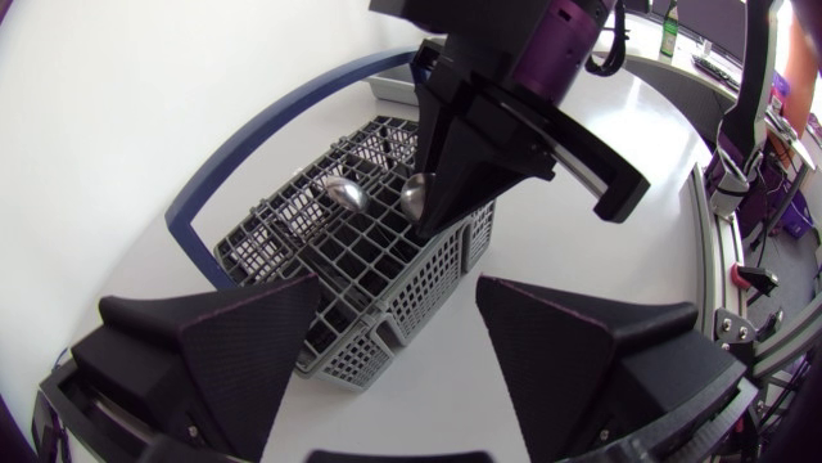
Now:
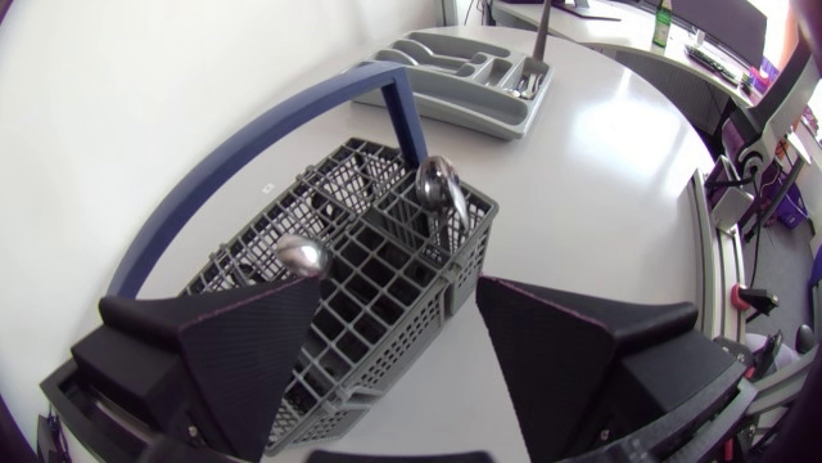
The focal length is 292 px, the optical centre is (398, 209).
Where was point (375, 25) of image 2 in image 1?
[397, 29]
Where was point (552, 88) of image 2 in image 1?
hidden
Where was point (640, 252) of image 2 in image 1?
[643, 236]
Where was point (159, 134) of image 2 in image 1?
[190, 117]
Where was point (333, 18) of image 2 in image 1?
[359, 21]
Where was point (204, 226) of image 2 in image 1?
[232, 203]
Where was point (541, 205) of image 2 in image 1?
[552, 190]
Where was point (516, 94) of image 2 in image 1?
hidden
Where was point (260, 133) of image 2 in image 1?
[333, 83]
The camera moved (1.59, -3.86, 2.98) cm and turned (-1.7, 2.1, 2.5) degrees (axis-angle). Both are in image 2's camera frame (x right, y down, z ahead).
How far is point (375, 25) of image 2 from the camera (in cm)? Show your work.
Same point in image 1: (397, 29)
Lens distortion: too large to triangulate
Depth ~ 86.4 cm
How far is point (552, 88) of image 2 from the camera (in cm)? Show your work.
Same point in image 1: hidden, so can't triangulate
Depth ~ 48.9 cm
